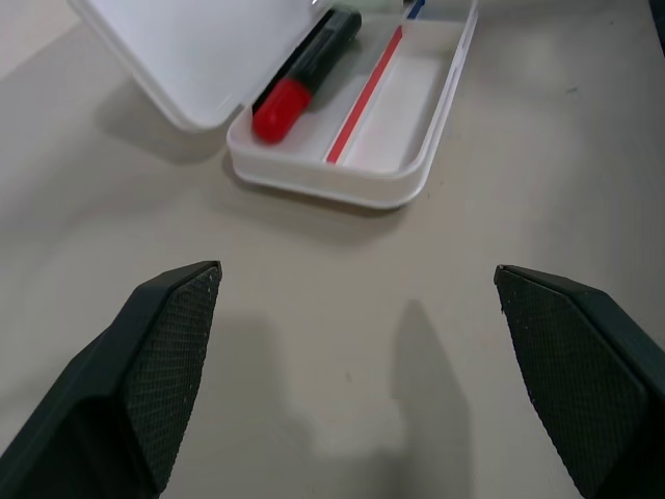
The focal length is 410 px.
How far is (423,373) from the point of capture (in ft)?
0.41

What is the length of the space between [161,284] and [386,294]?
8.3 centimetres

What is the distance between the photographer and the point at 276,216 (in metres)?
0.17

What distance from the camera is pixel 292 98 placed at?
7.40 inches

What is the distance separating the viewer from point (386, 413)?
0.397ft

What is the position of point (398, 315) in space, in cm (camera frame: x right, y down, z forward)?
(2.2, 2.2, 13.8)

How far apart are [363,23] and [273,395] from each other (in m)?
0.21

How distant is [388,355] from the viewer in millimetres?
131

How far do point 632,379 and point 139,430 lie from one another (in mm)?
73

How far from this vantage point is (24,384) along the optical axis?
14.1 centimetres

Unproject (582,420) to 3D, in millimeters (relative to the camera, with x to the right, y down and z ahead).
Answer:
(42, 28, 68)

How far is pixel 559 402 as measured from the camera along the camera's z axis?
7.5 cm

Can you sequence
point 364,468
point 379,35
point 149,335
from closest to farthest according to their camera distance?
point 149,335 → point 364,468 → point 379,35

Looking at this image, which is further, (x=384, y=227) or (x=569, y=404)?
(x=384, y=227)

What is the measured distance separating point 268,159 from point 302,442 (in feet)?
0.33

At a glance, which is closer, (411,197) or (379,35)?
(411,197)

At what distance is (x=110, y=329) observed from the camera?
0.07 meters

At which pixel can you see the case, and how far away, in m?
[343, 172], 0.153 m
